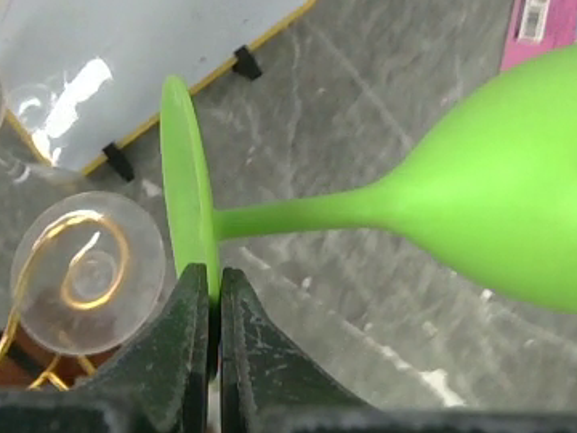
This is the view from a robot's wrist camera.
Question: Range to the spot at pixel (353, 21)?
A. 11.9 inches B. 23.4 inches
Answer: B

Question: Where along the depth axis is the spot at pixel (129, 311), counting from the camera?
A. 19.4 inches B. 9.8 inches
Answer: B

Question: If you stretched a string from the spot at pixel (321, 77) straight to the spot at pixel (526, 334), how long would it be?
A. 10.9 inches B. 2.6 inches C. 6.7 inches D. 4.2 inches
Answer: A

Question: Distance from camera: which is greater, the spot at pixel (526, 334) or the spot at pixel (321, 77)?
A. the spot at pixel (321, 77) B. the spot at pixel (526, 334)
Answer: A

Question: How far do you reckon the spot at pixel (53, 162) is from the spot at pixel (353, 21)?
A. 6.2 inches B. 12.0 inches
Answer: B

